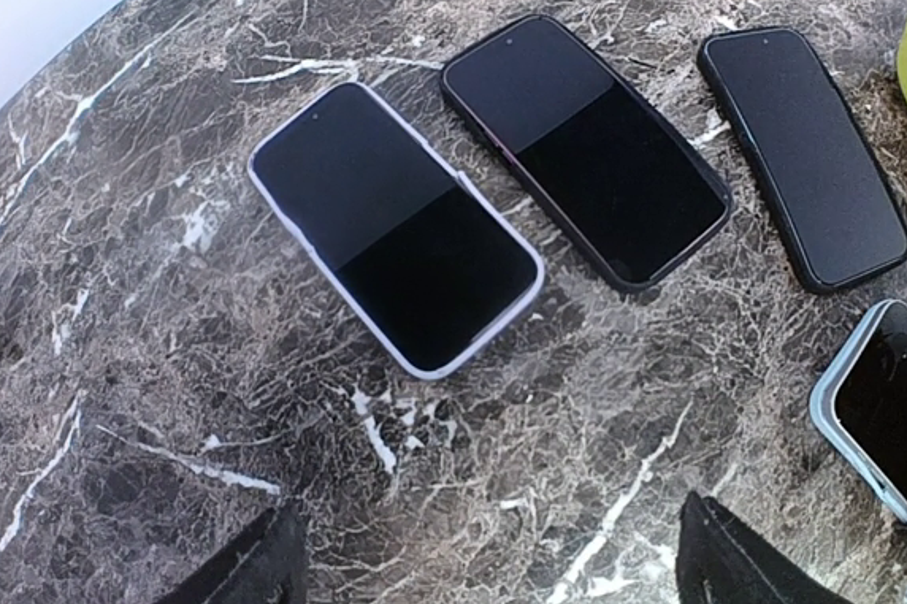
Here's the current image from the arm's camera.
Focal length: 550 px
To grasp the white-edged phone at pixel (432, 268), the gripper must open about 0.076 meters.
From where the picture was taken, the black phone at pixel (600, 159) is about 0.247 meters away.
